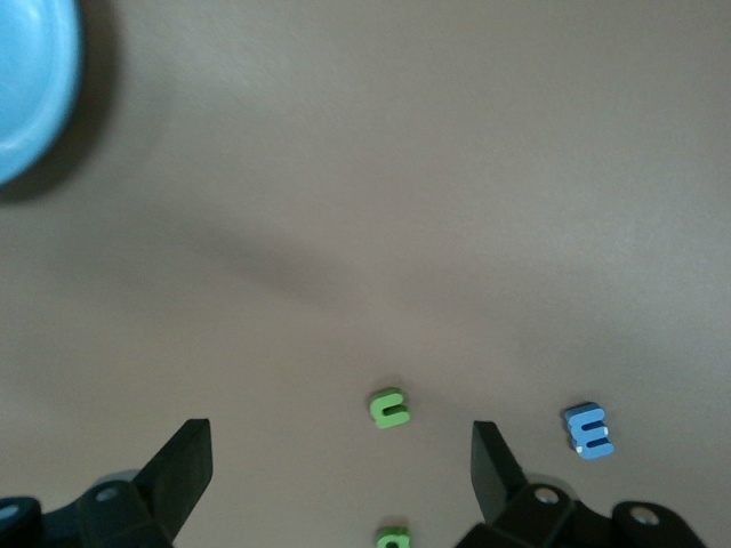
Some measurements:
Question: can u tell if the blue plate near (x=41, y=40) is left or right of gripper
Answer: Left.

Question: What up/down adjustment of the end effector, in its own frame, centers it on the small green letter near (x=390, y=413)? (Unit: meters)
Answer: Down: 0.043 meters.

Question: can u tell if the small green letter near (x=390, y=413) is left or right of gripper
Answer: Right.

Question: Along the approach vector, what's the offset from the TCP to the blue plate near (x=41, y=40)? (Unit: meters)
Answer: ~0.114 meters.

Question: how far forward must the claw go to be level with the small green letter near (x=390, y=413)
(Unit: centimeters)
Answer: ~13.9 centimeters.

